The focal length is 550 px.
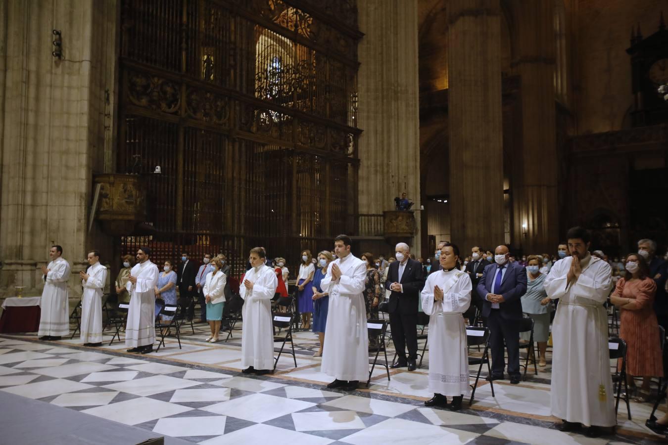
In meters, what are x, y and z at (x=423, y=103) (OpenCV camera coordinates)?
(5.24, -6.98, 32.12)

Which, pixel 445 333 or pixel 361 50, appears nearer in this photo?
pixel 445 333

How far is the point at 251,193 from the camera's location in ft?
56.1

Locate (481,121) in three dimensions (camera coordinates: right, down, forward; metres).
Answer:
(6.44, -4.39, 23.89)

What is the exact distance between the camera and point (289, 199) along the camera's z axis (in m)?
18.5

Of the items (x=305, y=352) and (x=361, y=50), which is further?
(x=361, y=50)

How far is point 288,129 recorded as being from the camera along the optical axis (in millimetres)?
18719

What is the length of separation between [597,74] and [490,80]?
13756 mm

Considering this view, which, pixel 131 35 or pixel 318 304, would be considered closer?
pixel 318 304

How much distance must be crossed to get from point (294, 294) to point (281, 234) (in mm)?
6257

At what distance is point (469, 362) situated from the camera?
6098 millimetres

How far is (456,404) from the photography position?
19.2ft

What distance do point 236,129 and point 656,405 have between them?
13801 mm

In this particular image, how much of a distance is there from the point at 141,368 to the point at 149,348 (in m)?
1.40

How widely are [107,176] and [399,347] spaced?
7.90 metres

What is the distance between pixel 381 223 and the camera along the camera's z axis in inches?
827

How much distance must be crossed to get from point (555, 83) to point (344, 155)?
1830cm

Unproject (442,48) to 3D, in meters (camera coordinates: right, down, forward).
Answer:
(6.80, -10.93, 34.31)

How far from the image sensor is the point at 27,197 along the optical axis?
12.1 metres

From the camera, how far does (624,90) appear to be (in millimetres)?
32750

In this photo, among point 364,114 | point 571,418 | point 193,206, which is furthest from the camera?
point 364,114

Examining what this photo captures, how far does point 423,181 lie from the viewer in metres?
33.6

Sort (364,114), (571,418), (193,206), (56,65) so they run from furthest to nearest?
(364,114)
(193,206)
(56,65)
(571,418)
